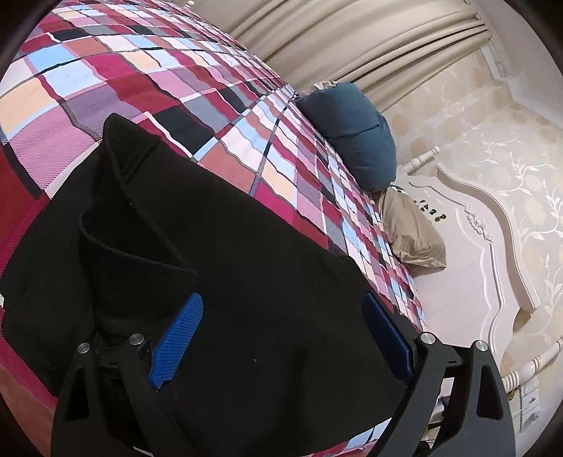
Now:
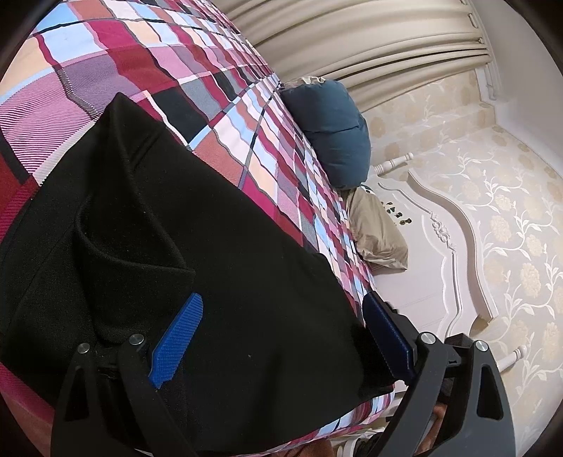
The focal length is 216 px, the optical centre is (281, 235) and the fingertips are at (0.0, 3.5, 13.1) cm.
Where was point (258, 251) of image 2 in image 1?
[269, 254]
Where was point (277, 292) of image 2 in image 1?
[292, 295]
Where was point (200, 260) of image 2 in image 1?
[203, 261]
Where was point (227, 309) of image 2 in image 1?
[231, 313]
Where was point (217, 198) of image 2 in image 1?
[219, 203]
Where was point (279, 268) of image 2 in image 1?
[294, 271]
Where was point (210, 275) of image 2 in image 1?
[213, 278]
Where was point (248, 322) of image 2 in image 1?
[256, 326]
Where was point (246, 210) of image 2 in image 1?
[253, 213]
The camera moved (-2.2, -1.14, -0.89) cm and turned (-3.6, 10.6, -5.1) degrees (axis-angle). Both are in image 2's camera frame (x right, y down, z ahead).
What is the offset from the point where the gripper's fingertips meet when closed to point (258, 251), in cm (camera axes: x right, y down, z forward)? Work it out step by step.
In image 1: (269, 254)
Lens distortion: small
Without the rotation = (269, 254) rotated by (3.6, -10.6, 5.1) degrees = (227, 238)
Disparity in x = 227 − 258 = -31 px
Pixels from centre = 227 − 281 = -54 px
Depth = (focal length × move right − pixels from centre × move ahead) ÷ disparity = (216 × (-2.2) − (-54) × (-0.89)) ÷ (-31) = (-475.2 − 48.06) ÷ (-31) = -523.26 ÷ (-31) = 16.9 cm
Right of the camera = (x − centre x) × depth ÷ focal length = (258 − 281) × 16.9 ÷ 216 = -1.8 cm
Down from the camera = (y − centre y) × depth ÷ focal length = (251 − 235) × 16.9 ÷ 216 = 1.3 cm
Offset = (right, down, depth) − fingertips = (-1.8, 1.3, 16.9) − (0.0, 3.5, 13.1) = (-1.8, -2.2, 3.8) cm
Between the fingers? no
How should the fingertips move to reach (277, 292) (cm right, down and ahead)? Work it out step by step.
In image 1: (292, 295)
Lens distortion: small
Without the rotation = (292, 295) rotated by (3.6, -10.6, 5.1) degrees = (247, 280)
Disparity in x = 247 − 277 = -30 px
Pixels from centre = 247 − 281 = -34 px
Depth = (focal length × move right − pixels from centre × move ahead) ÷ disparity = (216 × (-2.2) − (-34) × (-0.89)) ÷ (-30) = (-475.2 − 30.26) ÷ (-30) = -505.46 ÷ (-30) = 16.8 cm
Right of the camera = (x − centre x) × depth ÷ focal length = (277 − 281) × 16.8 ÷ 216 = -0.3 cm
Down from the camera = (y − centre y) × depth ÷ focal length = (292 − 235) × 16.8 ÷ 216 = 4.4 cm
Offset = (right, down, depth) − fingertips = (-0.3, 4.4, 16.8) − (0.0, 3.5, 13.1) = (-0.3, 0.9, 3.7) cm
Between the fingers? no
